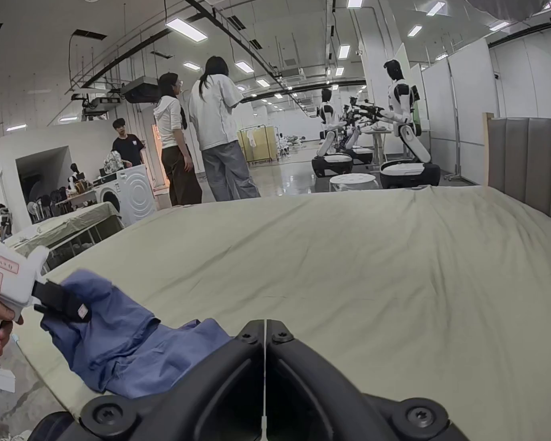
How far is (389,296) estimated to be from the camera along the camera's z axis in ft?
1.151

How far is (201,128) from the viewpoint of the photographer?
1769 millimetres

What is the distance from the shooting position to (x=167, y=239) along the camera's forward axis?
805 millimetres

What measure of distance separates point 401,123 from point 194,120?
2161 millimetres

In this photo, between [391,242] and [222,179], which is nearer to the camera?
[391,242]

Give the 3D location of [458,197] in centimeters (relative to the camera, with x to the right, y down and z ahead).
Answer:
(76.8, -10.0, 74.6)

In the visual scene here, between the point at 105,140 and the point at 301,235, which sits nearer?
the point at 301,235

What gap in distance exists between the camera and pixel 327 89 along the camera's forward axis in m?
3.469

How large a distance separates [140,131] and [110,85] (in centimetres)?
206.7

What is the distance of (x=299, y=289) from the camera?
42.0 cm

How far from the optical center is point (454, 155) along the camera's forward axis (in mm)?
2596

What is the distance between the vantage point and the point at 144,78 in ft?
16.268

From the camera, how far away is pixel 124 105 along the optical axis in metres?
6.115

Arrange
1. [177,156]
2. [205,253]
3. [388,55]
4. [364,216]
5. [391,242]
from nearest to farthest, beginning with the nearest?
[391,242] < [205,253] < [364,216] < [177,156] < [388,55]

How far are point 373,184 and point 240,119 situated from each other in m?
7.210

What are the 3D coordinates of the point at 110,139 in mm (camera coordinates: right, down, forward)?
(-5666, -2864, 6124)

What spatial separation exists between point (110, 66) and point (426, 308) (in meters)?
6.827

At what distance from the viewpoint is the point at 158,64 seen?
6.053 metres

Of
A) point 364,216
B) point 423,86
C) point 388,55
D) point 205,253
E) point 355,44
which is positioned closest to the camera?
point 205,253

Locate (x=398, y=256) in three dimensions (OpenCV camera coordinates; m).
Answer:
(0.278, 0.080, 0.462)

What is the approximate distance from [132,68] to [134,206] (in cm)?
663.8

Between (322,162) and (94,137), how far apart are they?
7145 mm
